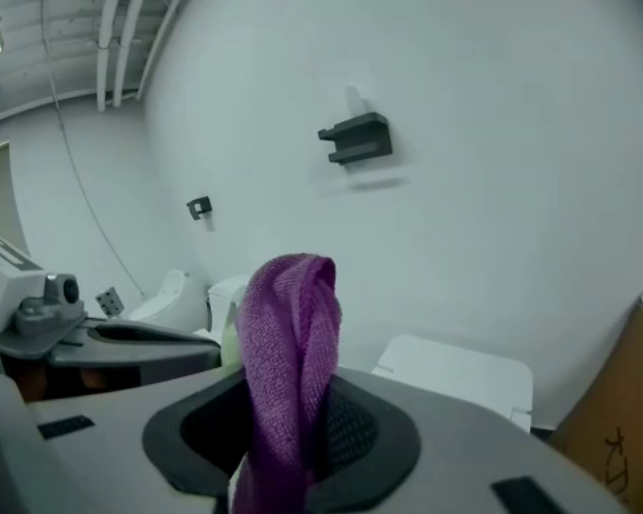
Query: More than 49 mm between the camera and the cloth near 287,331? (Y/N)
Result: Y
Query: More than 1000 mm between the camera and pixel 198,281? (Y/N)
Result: Y
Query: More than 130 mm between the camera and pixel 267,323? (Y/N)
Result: N
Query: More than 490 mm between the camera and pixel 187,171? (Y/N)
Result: Y
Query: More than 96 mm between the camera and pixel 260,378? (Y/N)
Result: N
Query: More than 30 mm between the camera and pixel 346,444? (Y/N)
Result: Y
